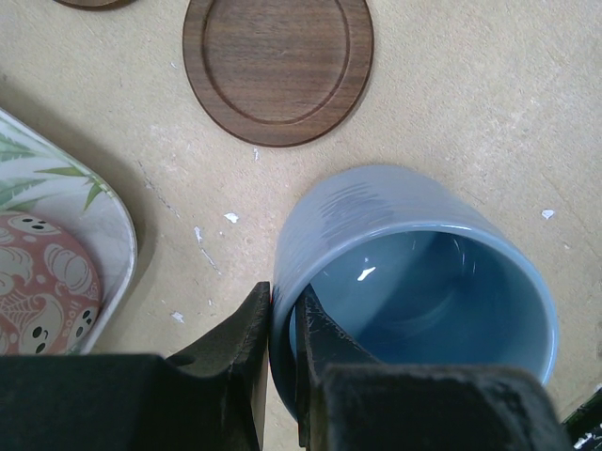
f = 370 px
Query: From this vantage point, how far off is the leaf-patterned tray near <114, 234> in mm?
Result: 201
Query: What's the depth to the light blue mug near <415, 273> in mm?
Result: 194
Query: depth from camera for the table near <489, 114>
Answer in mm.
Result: 176
